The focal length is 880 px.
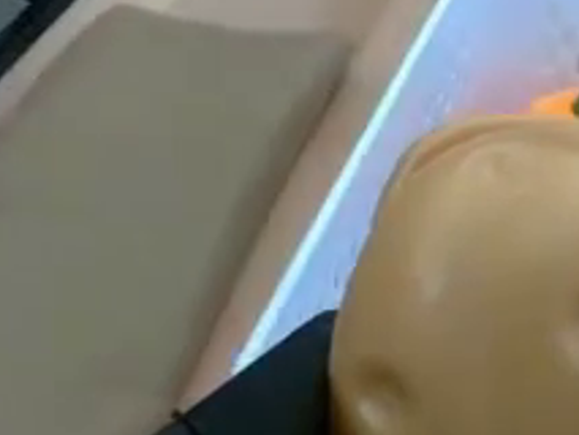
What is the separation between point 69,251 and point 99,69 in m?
0.094

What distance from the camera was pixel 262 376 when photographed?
85mm

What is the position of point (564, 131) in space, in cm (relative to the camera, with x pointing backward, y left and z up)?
(-8.8, -2.9, 0.9)

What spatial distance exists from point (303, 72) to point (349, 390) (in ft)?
0.902

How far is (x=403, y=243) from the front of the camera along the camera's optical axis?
0.085 meters

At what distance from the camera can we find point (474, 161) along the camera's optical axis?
0.282ft

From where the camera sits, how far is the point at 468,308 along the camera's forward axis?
79 millimetres

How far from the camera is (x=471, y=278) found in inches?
3.14

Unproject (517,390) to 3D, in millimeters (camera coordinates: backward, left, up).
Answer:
(-78, -21, -16)

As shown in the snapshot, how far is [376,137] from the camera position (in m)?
0.218

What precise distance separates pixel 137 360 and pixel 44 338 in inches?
1.18

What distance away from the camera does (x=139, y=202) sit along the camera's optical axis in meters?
0.312

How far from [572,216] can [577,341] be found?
12mm

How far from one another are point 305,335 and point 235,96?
0.253m

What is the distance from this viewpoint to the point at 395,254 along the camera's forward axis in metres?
0.085

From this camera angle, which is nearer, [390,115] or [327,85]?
[390,115]

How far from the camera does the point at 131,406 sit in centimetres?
26.1

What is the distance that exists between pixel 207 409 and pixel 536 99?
228 millimetres

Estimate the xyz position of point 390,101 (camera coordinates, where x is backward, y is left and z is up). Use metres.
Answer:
(-0.223, -0.026, 0.030)
